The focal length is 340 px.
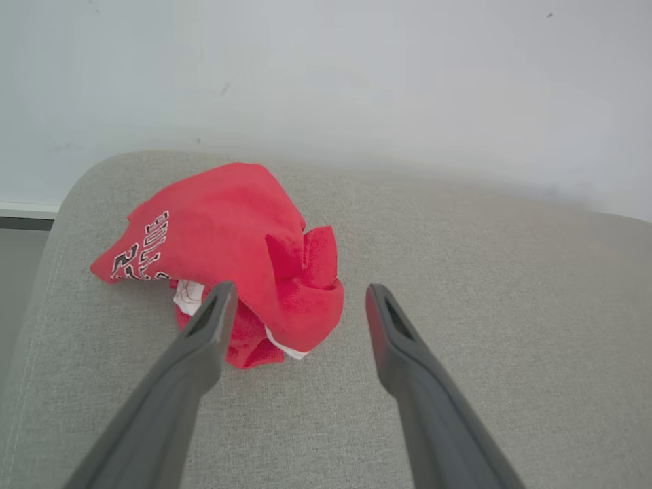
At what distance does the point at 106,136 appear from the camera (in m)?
0.45

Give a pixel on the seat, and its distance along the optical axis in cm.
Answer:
(516, 272), 36.9 cm

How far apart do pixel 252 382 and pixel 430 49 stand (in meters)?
0.41

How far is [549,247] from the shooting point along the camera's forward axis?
41.7 cm

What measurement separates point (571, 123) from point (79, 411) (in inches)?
26.05

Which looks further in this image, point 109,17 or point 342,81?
point 342,81

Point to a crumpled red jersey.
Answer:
(224, 231)

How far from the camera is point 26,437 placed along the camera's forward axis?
6.52 inches

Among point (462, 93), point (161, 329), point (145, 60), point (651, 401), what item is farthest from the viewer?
point (462, 93)

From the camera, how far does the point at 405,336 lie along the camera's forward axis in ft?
0.28

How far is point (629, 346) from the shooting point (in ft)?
1.16

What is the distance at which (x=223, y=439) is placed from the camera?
0.667 feet

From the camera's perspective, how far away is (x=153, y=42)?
0.37 metres

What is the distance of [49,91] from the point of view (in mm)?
391

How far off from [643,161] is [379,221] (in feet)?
1.78

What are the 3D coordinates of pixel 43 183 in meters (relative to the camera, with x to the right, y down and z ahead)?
(-0.460, -0.101, 0.502)

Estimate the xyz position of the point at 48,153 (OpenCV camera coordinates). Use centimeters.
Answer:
(-41.0, -13.6, 46.0)

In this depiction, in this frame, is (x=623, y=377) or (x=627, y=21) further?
(x=627, y=21)

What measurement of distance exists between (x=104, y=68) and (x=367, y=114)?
1.091ft
